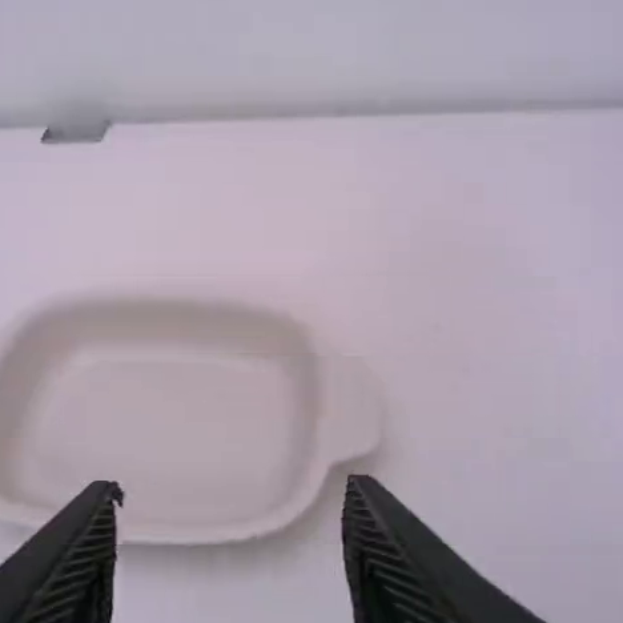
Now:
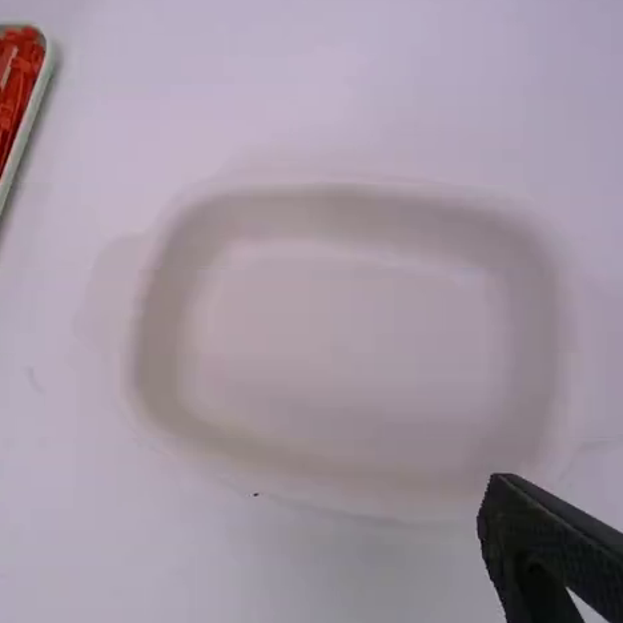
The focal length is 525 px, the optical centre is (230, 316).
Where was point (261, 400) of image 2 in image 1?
[90, 475]
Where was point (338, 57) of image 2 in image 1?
[171, 222]
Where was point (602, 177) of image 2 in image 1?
[355, 295]
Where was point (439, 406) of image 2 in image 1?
[241, 465]
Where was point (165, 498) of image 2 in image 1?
out of view
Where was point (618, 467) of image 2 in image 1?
hidden
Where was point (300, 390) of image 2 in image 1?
[125, 464]
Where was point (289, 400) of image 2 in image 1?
[115, 473]
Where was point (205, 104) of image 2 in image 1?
[66, 253]
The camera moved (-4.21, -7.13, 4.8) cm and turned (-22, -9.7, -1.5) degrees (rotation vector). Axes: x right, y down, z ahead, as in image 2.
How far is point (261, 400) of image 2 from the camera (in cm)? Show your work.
Same point in image 1: (90, 475)
Lens distortion: small
With the camera's turn undone = (90, 475) rotated by (22, 9.7, 1.5) degrees = (185, 264)
Parallax in y = 264 - 400 = -136 px
Pixels from centre = 264 - 316 = -52 px
Depth = (focal length * move down - pixels from centre * move ahead) / parallax = (525 * (-7.13) - (-52) * 4.8) / (-136) = (-3743.25 - (-249.6)) / (-136) = -3493.65 / (-136) = 25.7 cm
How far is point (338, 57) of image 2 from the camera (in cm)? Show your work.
Same point in image 1: (171, 222)
Lens distortion: small
With the camera's turn undone = (171, 222) rotated by (22, 9.7, 1.5) degrees = (265, -14)
Parallax in x = 265 - 338 = -73 px
Pixels from centre = 265 - 230 = 35 px
Depth = (focal length * move right - pixels from centre * move ahead) / parallax = (525 * (-4.21) - 35 * 4.8) / (-73) = (-2210.25 - 168) / (-73) = -2378.25 / (-73) = 32.6 cm
